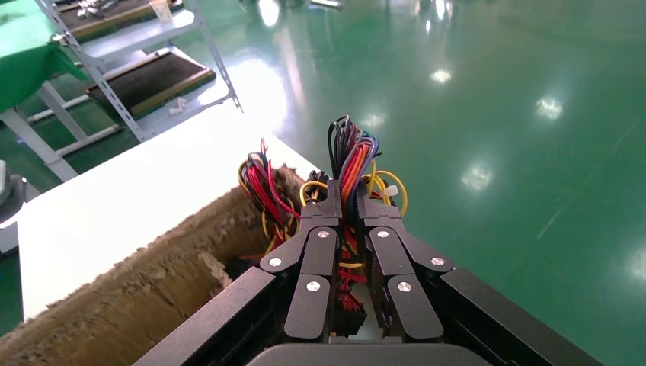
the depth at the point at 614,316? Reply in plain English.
From the viewpoint of this photo, the point at 614,316 is 1.042 meters away.
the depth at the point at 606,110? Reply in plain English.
From the viewpoint of this photo, the point at 606,110 is 1.632 meters away.
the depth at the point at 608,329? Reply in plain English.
From the viewpoint of this photo, the point at 608,329 is 1.023 meters away.
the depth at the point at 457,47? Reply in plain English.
From the viewpoint of this photo, the point at 457,47 is 2.311 meters away.
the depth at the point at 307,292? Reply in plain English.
From the viewpoint of this photo, the point at 307,292 is 0.087 meters away.
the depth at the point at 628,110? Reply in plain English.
From the viewpoint of this photo, the point at 628,110 is 1.603 meters away.
